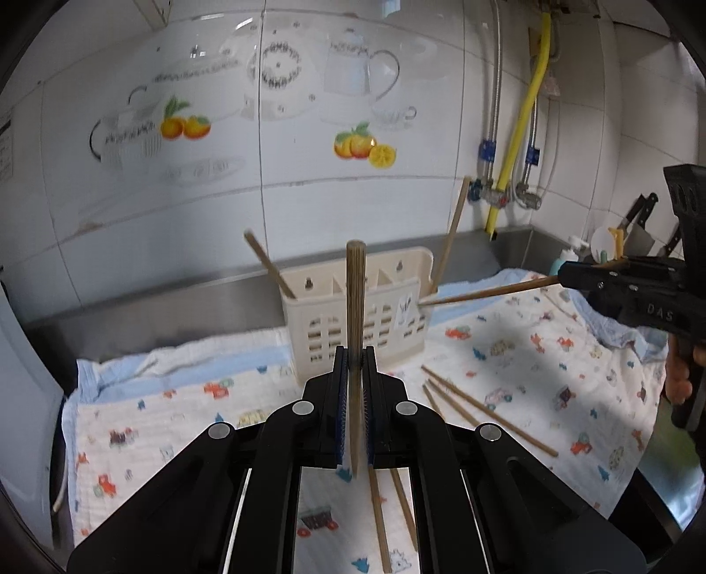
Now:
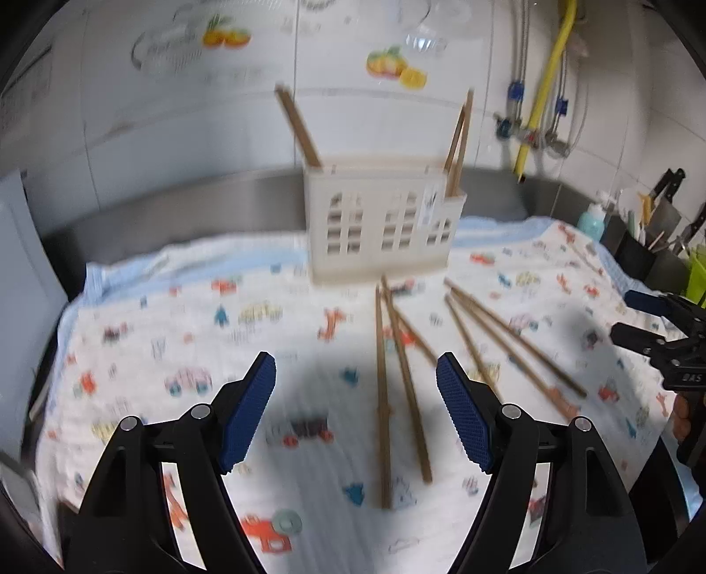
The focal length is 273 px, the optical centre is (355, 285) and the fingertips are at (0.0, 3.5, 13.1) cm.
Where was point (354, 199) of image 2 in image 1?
[331, 320]
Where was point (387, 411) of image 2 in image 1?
[380, 500]
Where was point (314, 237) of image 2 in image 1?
[296, 348]
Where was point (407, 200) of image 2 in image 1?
[383, 311]
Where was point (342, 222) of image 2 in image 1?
[322, 339]
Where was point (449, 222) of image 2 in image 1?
[424, 316]
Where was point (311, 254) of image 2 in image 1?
[294, 354]
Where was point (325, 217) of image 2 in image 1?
[305, 336]
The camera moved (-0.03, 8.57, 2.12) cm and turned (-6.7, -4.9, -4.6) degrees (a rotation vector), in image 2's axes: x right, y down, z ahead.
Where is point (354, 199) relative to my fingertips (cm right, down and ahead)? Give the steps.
In image 1: (331, 320)
Lens distortion: small
With the camera's turn undone = (331, 320) rotated by (6.7, 4.9, 4.6) degrees = (353, 287)
Shift in y = 287 − 199 = 88 px
Pixels from centre = 287 − 285 = 2 px
Depth = (focal length × move down − pixels from centre × move ahead) / shift = (273 × 8.57 − 2 × 2.12) / 88 = (2339.61 − 4.24) / 88 = 2335.37 / 88 = 26.5 cm
Right of the camera ≈ -0.1 cm
Down from the camera ≈ -8.7 cm
From the fingertips = (right, down, depth) − fingertips = (-0.1, -8.7, 26.5) − (0.0, 3.5, 13.1) = (-0.1, -12.2, 13.4) cm
Is that point where the fingertips would close? no
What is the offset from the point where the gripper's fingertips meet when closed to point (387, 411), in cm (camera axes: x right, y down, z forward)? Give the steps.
In image 1: (380, 500)
Lens distortion: too large to triangulate
Depth ≈ 20.9 cm
Right of the camera ≈ 2.7 cm
Down from the camera ≈ 10.5 cm
From the fingertips = (right, down, depth) − fingertips = (2.7, 10.5, 20.9) − (0.0, 3.5, 13.1) = (2.7, 7.0, 7.8) cm
Is that point where the fingertips would close? no
